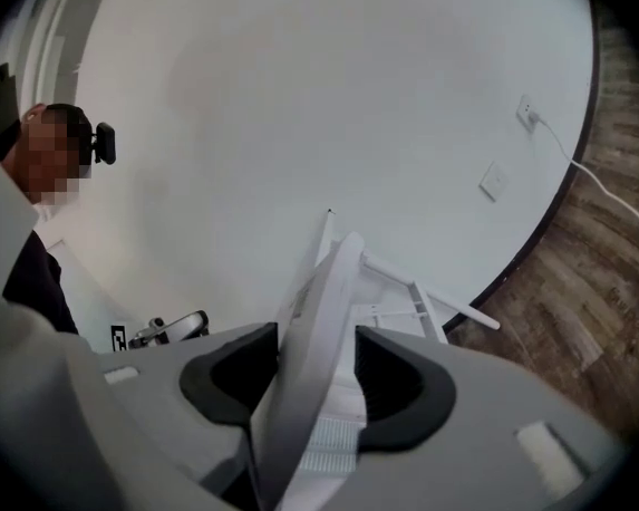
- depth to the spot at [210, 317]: 77 cm.
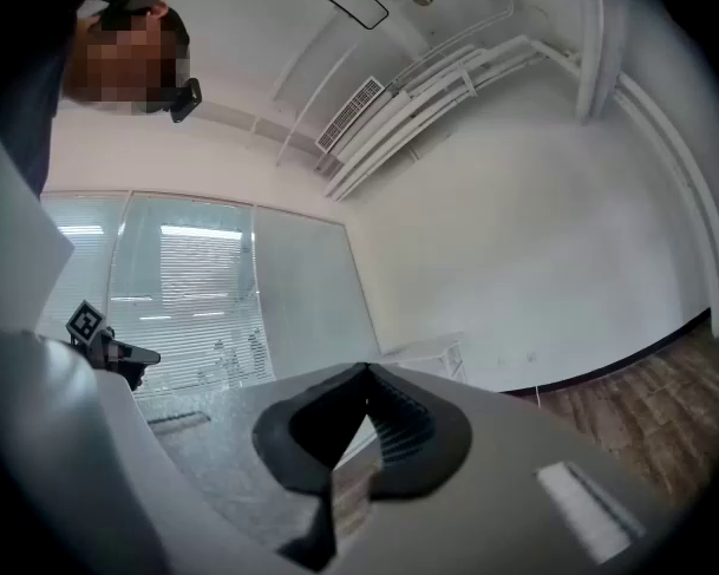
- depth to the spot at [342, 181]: 186 cm.
